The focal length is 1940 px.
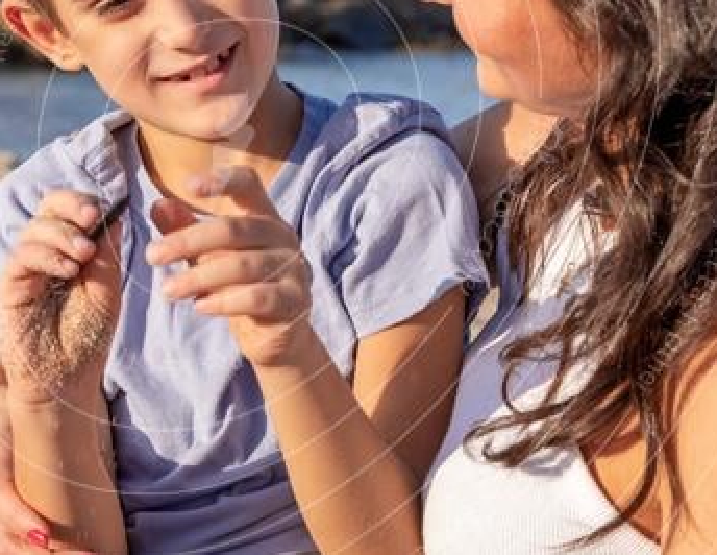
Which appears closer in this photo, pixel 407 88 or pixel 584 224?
pixel 584 224

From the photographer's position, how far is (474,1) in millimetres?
2158

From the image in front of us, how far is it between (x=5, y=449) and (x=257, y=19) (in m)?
0.66

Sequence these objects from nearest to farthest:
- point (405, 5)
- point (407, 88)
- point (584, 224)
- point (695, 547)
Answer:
point (695, 547), point (584, 224), point (407, 88), point (405, 5)

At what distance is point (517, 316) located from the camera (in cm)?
236

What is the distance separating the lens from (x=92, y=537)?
248cm

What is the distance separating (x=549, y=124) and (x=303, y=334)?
65cm

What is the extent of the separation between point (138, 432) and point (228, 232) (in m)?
0.58

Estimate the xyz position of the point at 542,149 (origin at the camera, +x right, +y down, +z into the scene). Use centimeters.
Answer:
(23, -16, 245)

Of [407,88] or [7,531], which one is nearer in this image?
[7,531]

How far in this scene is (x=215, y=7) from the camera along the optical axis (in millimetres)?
2423

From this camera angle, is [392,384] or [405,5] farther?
[405,5]

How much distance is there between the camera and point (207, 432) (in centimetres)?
249

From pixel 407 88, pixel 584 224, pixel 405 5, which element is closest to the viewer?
pixel 584 224

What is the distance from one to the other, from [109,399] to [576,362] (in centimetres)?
72

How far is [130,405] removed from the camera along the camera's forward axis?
8.29ft

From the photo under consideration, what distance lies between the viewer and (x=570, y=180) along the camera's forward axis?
2.32 meters

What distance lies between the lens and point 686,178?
203 centimetres

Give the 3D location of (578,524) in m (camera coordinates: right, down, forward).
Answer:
(0.23, 0.26, 2.08)

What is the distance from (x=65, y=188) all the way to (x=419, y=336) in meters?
0.49

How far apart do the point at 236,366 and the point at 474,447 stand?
1.33ft

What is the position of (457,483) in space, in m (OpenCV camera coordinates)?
(0.11, 0.23, 2.22)

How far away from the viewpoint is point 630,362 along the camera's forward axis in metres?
2.00
